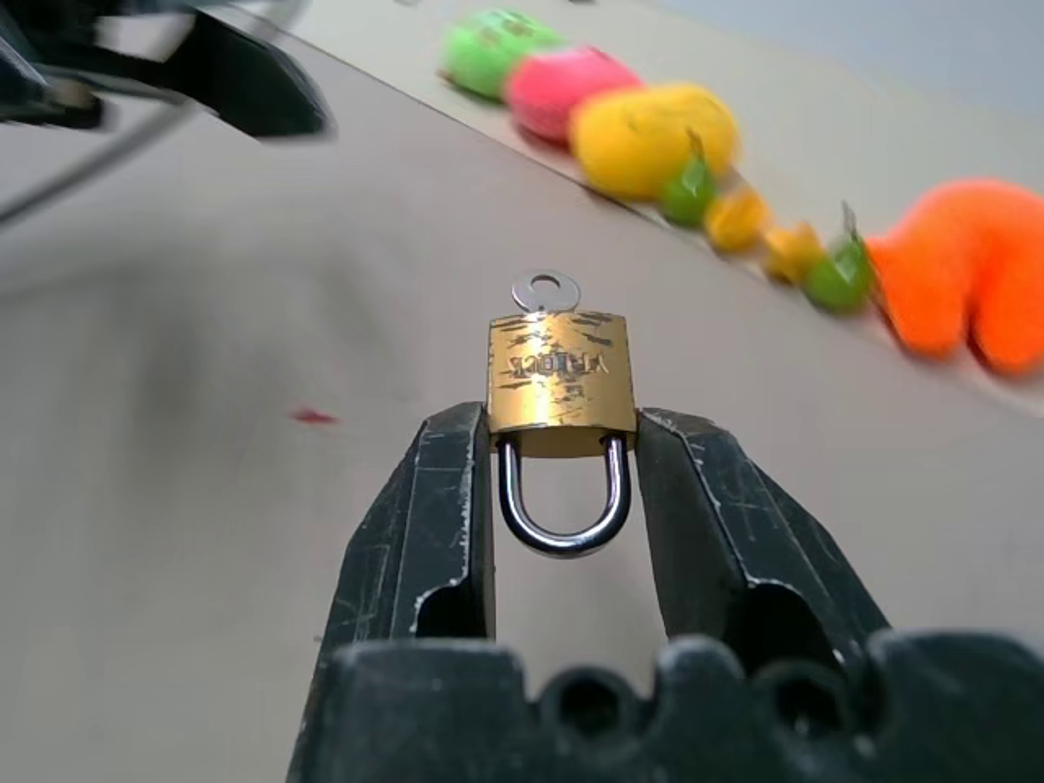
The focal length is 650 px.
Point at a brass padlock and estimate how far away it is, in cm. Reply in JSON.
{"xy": [560, 400], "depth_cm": 10.1}
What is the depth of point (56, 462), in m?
0.21
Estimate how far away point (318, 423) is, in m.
0.23
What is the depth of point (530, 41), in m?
0.45
